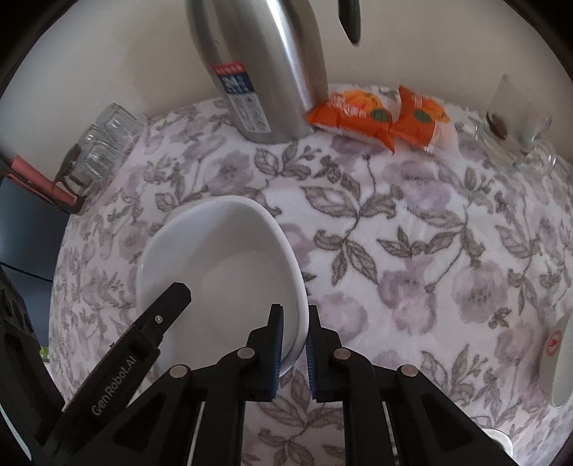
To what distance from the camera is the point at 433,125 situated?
0.16 meters

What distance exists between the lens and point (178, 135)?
0.990 feet

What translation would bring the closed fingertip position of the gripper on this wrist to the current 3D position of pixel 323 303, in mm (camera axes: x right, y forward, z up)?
(27, 51, -6)

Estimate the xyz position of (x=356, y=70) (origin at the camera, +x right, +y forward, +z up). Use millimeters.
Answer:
(104, 247, 289)

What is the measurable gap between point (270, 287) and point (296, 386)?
91 mm

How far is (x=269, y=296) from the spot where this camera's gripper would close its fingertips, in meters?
0.04

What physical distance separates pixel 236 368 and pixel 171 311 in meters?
0.08

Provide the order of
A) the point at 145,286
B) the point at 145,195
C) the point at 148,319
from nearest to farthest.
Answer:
the point at 148,319, the point at 145,286, the point at 145,195

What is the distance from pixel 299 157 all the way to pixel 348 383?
0.729 feet

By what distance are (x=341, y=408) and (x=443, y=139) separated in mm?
278

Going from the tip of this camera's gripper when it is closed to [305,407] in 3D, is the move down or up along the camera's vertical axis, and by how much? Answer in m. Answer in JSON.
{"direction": "down", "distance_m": 0.097}

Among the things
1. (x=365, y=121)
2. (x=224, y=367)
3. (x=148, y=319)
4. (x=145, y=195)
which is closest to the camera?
(x=224, y=367)

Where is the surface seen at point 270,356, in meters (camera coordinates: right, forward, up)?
(-0.008, 0.079, -0.040)

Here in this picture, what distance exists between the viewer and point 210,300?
0.548ft

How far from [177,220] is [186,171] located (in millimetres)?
176

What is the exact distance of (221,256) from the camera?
0.17 m

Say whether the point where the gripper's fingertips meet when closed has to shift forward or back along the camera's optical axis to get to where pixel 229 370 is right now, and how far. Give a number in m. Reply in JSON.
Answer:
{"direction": "back", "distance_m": 0.062}

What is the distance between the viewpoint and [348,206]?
199 millimetres

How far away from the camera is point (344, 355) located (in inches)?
2.99

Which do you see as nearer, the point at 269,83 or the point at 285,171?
the point at 269,83

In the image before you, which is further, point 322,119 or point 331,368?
point 322,119

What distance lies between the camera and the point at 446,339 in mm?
146

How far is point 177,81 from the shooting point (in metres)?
0.29

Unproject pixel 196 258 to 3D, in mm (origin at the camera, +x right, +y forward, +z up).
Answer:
(-73, 161, -4)

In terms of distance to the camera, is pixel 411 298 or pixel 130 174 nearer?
pixel 411 298

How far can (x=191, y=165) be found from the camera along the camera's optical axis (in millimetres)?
266

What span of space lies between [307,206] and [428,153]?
0.15 meters
